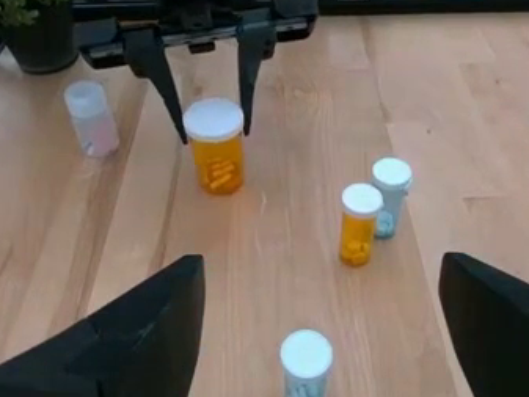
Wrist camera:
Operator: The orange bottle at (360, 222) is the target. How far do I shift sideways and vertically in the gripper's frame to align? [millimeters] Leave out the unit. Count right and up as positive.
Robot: +46, -81
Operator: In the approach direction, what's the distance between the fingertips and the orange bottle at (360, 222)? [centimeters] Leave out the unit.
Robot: 20.4
